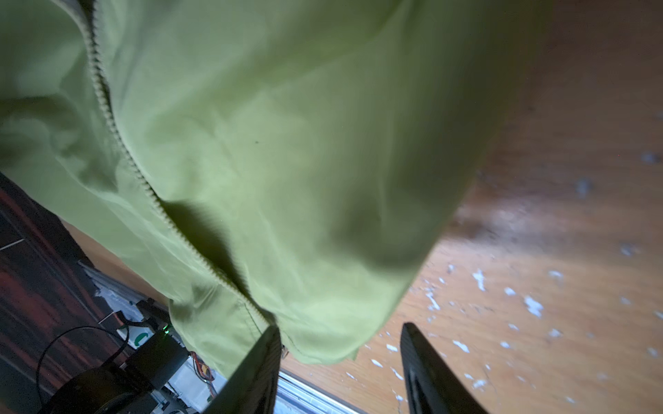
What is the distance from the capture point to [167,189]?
115 millimetres

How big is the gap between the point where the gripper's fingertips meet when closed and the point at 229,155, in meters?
0.085

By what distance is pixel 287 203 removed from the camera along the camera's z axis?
10.6 centimetres

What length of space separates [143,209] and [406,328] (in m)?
0.158

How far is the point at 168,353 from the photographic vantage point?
33.4 centimetres

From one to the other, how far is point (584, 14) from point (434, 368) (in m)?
0.102

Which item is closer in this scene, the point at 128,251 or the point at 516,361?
the point at 516,361

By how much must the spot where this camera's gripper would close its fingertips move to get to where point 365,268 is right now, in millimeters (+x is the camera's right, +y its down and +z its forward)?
(14, -22, 14)

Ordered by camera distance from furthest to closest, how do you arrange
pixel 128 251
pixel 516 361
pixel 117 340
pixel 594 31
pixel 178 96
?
1. pixel 117 340
2. pixel 128 251
3. pixel 516 361
4. pixel 178 96
5. pixel 594 31

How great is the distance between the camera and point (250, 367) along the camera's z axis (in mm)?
72

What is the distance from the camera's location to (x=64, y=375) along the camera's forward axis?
49.5cm

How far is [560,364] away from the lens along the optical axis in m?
0.118

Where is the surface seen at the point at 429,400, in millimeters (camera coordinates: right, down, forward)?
(24, 48, 61)

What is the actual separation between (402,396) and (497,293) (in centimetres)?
13.9

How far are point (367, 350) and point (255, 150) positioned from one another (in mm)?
167

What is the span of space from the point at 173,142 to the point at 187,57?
36 millimetres

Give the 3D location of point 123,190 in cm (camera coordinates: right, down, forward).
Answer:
(-13.0, -0.8, 14.0)

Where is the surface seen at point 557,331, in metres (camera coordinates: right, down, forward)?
(0.104, 0.056, 0.110)

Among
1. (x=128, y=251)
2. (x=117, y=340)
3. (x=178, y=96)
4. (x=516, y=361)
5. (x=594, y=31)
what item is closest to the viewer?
(x=594, y=31)

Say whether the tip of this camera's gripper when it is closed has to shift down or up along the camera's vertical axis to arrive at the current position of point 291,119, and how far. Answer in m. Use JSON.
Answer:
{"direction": "up", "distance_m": 0.080}

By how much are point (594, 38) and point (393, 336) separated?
0.167 meters

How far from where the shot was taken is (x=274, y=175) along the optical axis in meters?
0.101

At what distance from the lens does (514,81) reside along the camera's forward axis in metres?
0.074

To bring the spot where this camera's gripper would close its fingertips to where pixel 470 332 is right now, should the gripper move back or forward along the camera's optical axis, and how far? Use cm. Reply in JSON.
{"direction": "forward", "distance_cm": 3.8}

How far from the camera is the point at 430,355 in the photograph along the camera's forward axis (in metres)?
0.072

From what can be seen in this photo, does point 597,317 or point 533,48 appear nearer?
point 533,48
